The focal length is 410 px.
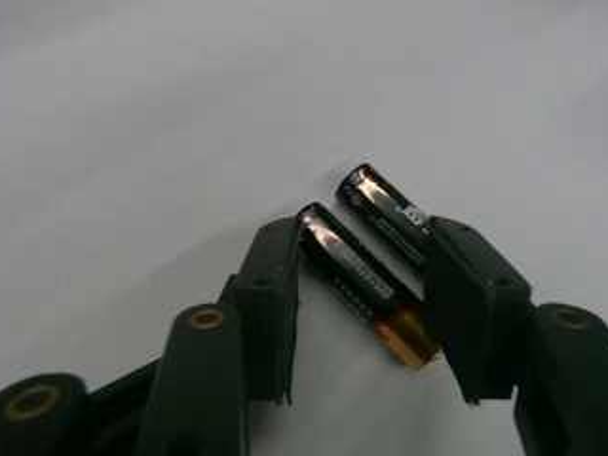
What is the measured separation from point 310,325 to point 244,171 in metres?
0.050

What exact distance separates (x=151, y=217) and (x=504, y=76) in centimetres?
14.5

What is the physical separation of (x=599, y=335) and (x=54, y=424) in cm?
7.7

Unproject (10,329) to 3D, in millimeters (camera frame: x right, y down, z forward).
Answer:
(-69, 24, 99)

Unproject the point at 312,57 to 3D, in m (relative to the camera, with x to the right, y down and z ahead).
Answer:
(0.003, -0.062, 0.151)

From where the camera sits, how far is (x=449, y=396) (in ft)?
0.352

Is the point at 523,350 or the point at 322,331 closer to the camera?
the point at 523,350

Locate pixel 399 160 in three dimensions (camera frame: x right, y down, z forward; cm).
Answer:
(3.2, -2.3, 13.7)

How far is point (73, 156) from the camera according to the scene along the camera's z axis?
120 mm

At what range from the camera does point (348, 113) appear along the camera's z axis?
0.142 meters

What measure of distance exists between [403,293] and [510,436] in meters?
0.051

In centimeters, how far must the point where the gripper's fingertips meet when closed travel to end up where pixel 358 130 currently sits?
4.9

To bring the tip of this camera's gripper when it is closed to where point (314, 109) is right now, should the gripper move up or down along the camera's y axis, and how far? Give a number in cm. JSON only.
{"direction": "up", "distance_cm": 4.8}

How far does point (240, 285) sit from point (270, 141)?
7.2cm

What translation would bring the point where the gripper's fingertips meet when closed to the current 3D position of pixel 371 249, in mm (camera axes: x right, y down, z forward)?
(5, -1, 7)

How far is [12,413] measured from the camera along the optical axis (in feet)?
0.172

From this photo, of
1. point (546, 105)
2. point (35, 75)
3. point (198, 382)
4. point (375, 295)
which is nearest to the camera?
point (198, 382)

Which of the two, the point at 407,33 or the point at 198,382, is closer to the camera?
the point at 198,382

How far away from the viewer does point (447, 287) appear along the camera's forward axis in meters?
0.082

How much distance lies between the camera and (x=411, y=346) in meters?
0.101

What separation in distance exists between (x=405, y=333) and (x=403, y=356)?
0.033 feet

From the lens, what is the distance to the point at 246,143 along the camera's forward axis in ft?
0.429

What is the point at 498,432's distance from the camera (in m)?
0.105

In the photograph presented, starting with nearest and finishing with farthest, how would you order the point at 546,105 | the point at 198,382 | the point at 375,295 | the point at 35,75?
1. the point at 198,382
2. the point at 375,295
3. the point at 35,75
4. the point at 546,105

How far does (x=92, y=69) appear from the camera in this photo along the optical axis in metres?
0.134

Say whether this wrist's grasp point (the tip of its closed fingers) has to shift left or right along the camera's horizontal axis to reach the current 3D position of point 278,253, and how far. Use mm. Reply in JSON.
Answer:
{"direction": "left", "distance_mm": 19}

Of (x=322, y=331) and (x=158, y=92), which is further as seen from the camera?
(x=158, y=92)
